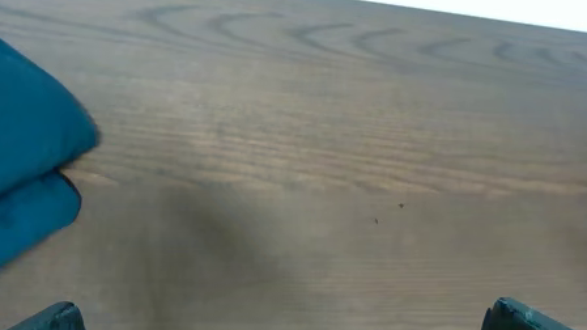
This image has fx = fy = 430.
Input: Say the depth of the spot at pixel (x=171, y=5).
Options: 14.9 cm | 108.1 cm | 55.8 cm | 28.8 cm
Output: 55.8 cm
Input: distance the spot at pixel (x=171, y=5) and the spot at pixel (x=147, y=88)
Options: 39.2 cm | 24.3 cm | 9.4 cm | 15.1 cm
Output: 15.1 cm
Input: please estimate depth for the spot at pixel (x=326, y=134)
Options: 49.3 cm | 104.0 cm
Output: 49.3 cm
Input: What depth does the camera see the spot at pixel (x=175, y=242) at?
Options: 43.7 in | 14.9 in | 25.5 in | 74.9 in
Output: 14.9 in
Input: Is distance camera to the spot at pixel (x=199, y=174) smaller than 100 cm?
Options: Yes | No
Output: Yes
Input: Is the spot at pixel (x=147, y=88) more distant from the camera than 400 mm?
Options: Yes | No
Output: Yes
